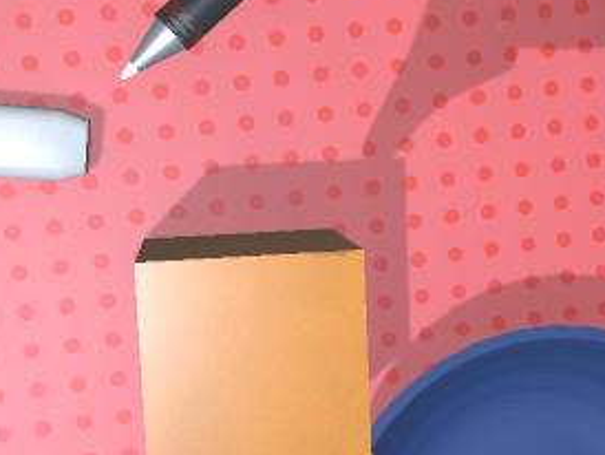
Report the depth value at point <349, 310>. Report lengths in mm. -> 202 mm.
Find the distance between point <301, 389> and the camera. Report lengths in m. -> 0.202 m.
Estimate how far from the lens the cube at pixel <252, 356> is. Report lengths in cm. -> 20.0 cm.
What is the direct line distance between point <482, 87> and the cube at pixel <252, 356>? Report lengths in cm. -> 9.2 cm.
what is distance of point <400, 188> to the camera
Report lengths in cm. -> 24.6 cm.
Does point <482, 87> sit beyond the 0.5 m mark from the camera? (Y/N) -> N.
